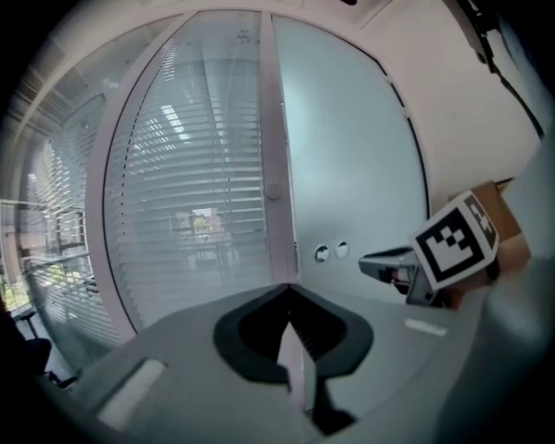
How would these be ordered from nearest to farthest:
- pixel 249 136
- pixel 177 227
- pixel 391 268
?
pixel 391 268 → pixel 177 227 → pixel 249 136

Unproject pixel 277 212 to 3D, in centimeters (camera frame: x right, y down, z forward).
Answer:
(-0.8, -1.5, 24.7)

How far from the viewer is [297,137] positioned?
28.0cm

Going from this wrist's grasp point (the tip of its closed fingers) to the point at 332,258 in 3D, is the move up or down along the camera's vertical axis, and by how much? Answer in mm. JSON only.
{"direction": "down", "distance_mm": 43}

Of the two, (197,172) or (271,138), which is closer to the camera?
(197,172)

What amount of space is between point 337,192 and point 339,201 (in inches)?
0.88

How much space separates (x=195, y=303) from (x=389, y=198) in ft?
2.049

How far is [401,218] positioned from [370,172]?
0.807 ft

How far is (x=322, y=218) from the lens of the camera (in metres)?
0.297

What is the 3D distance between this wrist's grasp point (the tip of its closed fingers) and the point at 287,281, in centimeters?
15.9

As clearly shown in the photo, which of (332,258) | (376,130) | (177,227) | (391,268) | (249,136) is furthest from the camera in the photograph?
(376,130)

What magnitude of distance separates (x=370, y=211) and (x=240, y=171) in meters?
0.366

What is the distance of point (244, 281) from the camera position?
0.232 meters

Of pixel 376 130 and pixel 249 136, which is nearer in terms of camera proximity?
pixel 249 136

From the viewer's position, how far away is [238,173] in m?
0.229

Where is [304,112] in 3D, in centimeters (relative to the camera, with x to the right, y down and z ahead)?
(6.3, -28.5, 28.5)

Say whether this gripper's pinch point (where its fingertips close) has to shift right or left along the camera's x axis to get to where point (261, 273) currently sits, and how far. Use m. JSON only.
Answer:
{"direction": "left", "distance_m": 0.046}

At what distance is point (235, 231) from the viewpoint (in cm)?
22.9

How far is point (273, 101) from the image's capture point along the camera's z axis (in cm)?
24.1

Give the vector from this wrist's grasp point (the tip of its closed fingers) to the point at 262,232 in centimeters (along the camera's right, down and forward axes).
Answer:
(-4.3, -2.9, 13.2)

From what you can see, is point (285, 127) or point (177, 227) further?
point (285, 127)

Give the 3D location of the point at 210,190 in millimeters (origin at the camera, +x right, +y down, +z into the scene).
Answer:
(-127, -53, 215)

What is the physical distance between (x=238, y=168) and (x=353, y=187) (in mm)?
293

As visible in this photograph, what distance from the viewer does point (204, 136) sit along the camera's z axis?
207 millimetres

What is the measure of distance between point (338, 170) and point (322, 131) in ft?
0.376

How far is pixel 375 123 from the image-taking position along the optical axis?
37.2cm

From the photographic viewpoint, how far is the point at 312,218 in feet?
0.951
